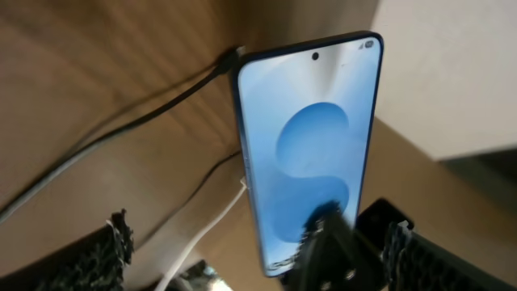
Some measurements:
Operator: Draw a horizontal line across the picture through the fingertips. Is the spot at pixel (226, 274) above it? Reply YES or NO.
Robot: NO
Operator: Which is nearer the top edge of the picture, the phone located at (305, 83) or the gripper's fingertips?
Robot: the phone located at (305, 83)
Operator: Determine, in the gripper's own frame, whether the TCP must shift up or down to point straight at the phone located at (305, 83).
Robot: up
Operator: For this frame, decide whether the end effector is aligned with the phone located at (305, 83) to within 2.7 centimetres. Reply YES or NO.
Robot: NO
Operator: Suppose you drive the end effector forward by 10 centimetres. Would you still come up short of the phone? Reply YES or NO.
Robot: NO
